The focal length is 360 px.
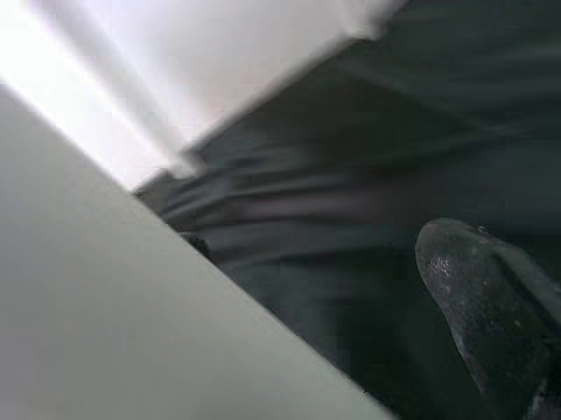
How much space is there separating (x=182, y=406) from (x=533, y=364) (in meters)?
0.056

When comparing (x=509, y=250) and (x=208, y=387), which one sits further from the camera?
(x=509, y=250)

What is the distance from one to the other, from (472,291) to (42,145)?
0.083 metres

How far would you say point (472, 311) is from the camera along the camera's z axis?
0.075 metres

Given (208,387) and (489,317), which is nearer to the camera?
(208,387)

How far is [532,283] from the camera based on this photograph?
6.2 cm

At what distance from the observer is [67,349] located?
0.041m

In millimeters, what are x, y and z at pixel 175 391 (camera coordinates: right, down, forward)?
(-14, 24, 47)

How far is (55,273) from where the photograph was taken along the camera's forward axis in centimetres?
4.5

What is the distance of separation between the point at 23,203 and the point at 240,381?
0.038 m

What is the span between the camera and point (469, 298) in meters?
0.076

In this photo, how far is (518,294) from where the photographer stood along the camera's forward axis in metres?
0.063

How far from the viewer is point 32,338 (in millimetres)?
40

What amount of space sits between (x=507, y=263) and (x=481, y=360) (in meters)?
0.021

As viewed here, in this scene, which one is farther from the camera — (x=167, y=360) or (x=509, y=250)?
(x=509, y=250)

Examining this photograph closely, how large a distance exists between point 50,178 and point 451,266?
0.080 m

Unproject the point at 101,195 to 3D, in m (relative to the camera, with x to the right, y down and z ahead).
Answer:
(-0.028, -0.002, 0.055)

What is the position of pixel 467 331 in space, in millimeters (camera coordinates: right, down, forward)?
(39, 26, 77)

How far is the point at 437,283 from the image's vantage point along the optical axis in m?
0.089

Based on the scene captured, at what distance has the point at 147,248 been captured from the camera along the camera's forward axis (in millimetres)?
55
